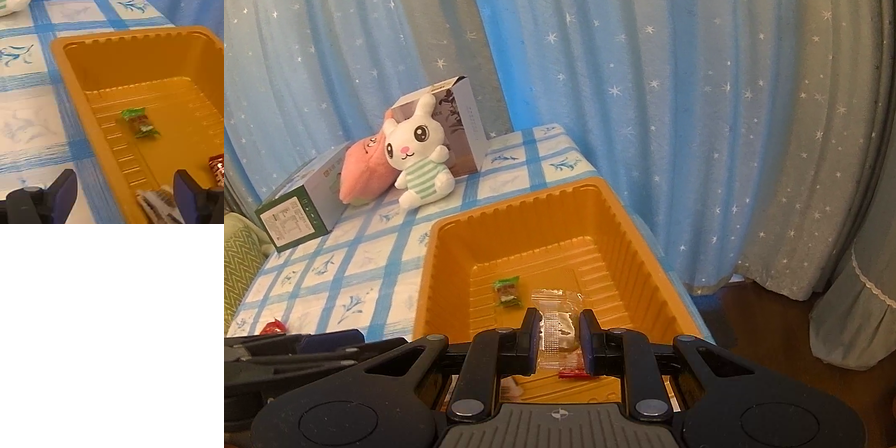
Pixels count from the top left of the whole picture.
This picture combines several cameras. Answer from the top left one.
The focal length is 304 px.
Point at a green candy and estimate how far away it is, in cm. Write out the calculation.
Location: (140, 123)
Opposite edges: (130, 108), (146, 137)
Size in the image = √((146 − 130)² + (137 − 108)²) = 33 px
Physical size ≈ 3.6 cm
Depth = focal length × physical size ÷ size in the image = 304 × 3.6 ÷ 33 = 33.2 cm
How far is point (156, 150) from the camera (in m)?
0.307
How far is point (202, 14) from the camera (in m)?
0.829
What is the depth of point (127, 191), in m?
0.198
